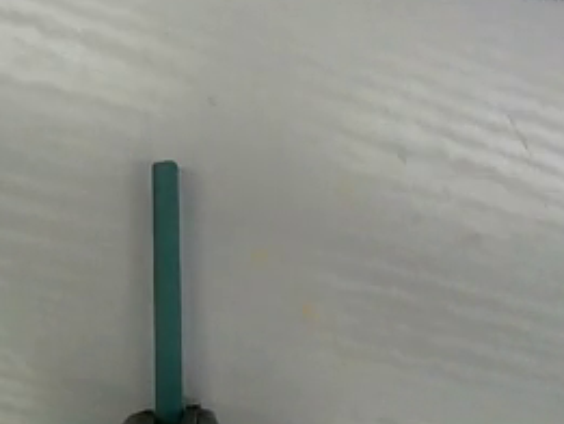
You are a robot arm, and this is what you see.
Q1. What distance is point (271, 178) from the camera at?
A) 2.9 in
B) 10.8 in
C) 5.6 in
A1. C)

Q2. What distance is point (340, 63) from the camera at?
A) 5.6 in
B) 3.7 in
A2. A)

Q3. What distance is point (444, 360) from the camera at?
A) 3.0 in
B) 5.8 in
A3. B)

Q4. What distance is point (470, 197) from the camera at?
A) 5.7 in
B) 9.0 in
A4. A)

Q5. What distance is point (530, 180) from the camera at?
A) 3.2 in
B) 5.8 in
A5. B)

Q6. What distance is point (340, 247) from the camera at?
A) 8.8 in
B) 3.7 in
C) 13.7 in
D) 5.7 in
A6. D)

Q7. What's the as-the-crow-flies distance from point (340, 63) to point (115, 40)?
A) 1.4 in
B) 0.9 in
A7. A)

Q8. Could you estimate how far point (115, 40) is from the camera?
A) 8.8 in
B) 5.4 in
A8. B)

